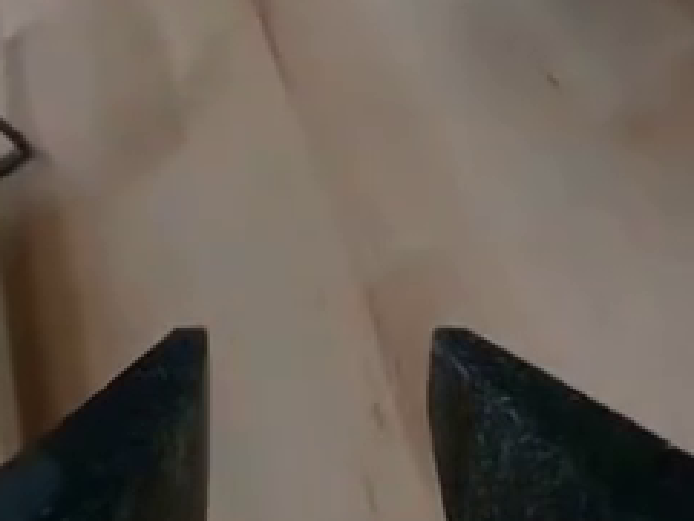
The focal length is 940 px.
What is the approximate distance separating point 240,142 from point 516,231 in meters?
0.126

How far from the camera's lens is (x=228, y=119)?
38.0 centimetres

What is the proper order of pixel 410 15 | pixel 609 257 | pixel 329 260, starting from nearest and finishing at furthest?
pixel 609 257
pixel 329 260
pixel 410 15

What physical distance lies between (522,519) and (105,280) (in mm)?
306

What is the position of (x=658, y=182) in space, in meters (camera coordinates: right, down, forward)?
(0.091, -0.023, 0.286)

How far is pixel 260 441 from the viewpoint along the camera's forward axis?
0.988 feet

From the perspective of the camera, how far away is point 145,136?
0.399 meters

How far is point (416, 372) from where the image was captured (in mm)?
289

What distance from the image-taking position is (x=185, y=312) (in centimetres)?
34.1

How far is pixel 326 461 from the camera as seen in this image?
28.8 cm

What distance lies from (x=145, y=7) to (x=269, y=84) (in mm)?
109

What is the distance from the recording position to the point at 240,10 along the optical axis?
0.413 meters

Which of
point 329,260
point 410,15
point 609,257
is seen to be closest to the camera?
point 609,257

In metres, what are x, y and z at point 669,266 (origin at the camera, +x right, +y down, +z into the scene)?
(0.089, 0.001, 0.272)

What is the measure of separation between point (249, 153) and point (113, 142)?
0.255 ft

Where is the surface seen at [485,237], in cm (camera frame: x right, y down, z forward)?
(4.3, -0.8, 30.2)

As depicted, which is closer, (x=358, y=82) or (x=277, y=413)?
(x=277, y=413)

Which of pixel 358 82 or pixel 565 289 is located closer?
pixel 565 289

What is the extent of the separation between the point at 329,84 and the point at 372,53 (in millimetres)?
21

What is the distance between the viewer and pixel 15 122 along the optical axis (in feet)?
1.470

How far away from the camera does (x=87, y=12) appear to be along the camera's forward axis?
46.7cm
